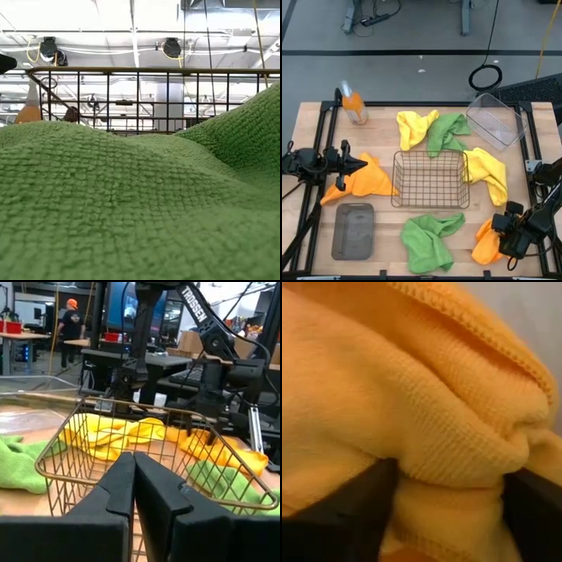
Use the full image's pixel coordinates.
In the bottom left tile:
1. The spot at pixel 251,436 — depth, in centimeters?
75.4 centimeters
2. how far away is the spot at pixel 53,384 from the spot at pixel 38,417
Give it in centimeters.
14.5 centimeters
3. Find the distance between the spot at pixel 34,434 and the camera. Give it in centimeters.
57.5 centimeters
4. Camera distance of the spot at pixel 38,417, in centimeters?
62.0 centimeters
